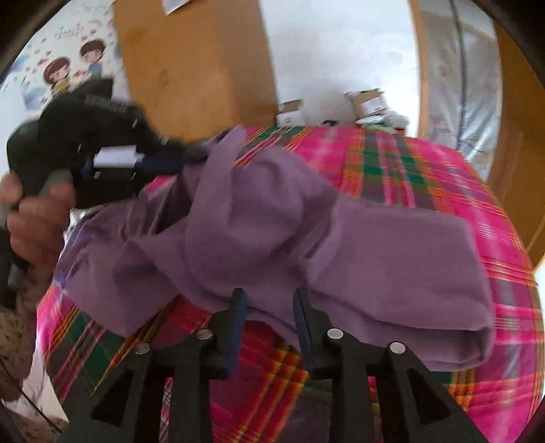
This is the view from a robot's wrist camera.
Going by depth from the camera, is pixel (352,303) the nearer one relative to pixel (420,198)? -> Yes
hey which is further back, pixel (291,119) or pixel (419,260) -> Looking at pixel (291,119) and pixel (419,260), the one further back is pixel (291,119).
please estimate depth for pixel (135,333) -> The camera's distance to pixel (135,333) comes out to 15.3 cm.
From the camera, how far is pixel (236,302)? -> By my estimate, pixel (236,302) is 9.7 cm from the camera.
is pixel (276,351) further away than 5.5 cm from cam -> Yes
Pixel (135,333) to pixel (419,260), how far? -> Measured in 3D, the distance from pixel (135,333) to pixel (419,260) is 26.6 cm.
